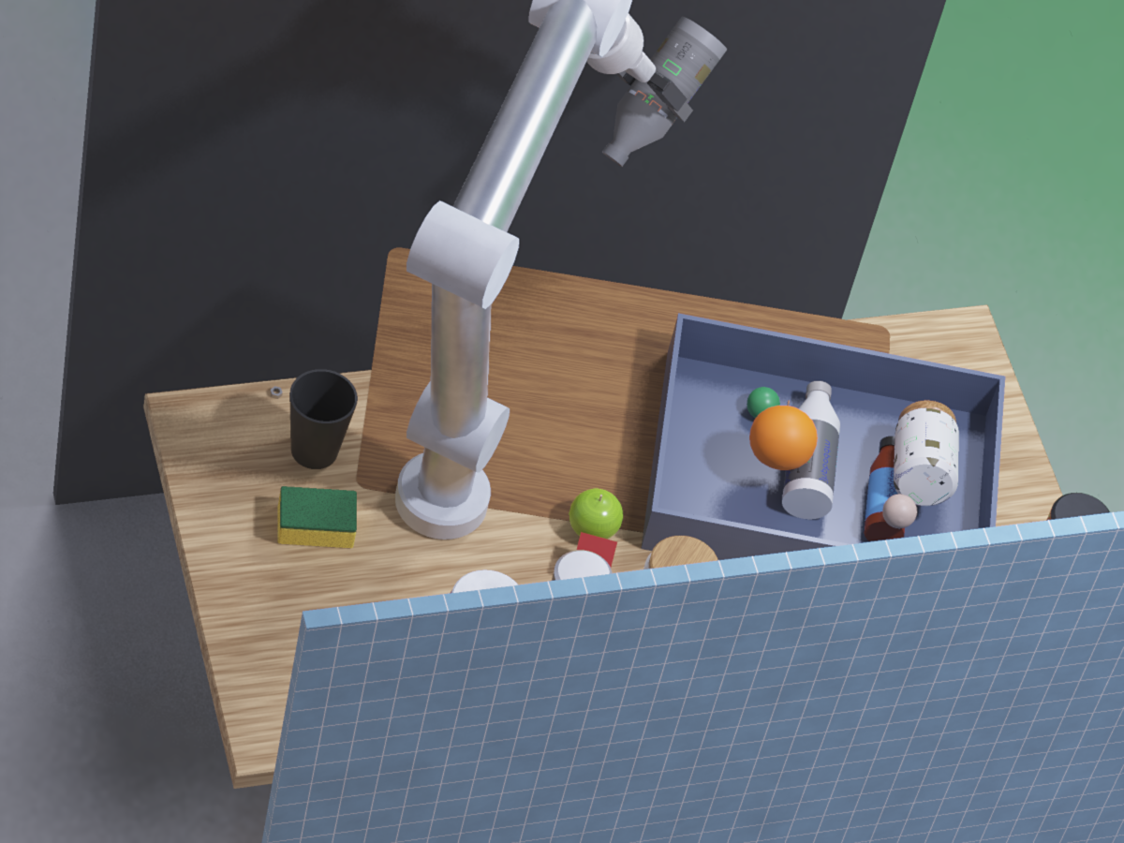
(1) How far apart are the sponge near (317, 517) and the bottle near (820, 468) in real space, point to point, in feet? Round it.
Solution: 2 feet.
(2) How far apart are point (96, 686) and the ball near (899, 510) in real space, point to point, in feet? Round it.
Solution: 4 feet.
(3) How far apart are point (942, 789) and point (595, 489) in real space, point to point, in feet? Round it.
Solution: 2 feet.
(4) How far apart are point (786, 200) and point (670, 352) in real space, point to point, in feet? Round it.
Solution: 2 feet.
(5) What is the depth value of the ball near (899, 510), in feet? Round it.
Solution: 15 feet.
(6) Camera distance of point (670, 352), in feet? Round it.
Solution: 16 feet.
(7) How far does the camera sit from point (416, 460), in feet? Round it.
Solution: 15 feet.
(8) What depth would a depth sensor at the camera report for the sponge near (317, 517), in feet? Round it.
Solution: 15 feet.
